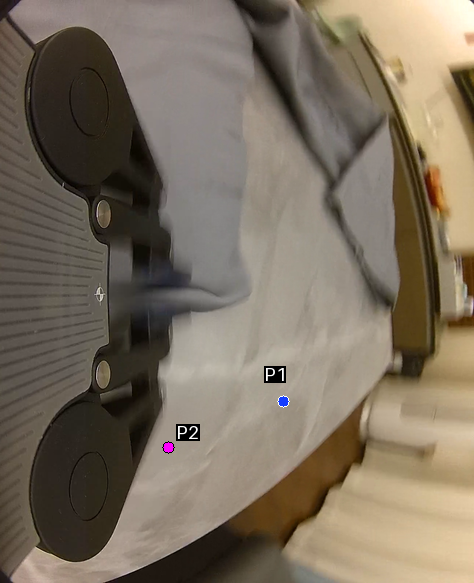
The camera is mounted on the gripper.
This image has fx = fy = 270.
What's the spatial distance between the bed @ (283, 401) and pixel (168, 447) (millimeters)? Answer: 120 mm
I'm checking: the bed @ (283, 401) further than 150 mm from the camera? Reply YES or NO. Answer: YES
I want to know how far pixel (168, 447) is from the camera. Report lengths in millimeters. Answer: 164 mm
